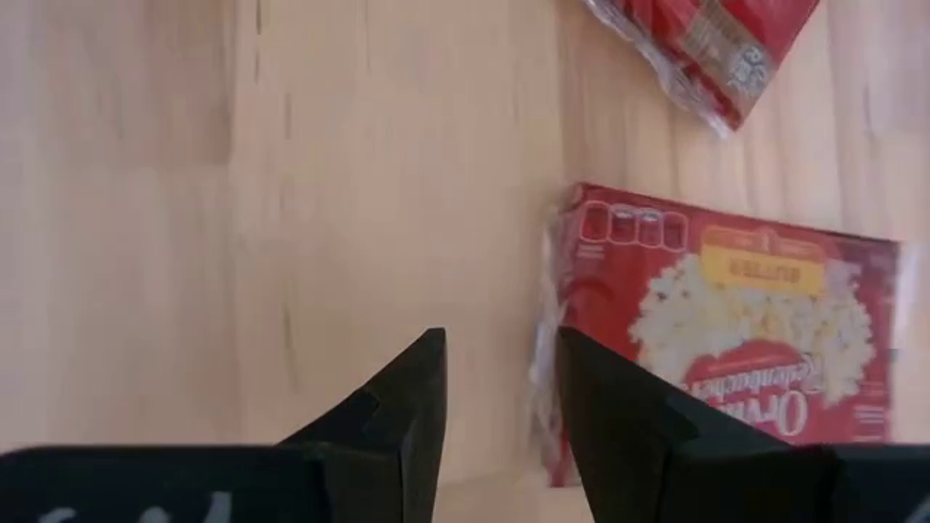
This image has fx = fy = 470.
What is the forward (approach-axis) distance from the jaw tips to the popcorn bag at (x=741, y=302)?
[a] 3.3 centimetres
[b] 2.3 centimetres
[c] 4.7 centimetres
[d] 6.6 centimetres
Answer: d
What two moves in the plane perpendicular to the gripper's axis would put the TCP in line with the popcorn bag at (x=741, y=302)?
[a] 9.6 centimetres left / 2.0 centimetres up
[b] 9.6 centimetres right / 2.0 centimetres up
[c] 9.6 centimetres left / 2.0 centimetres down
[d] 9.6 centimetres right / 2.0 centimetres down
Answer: d
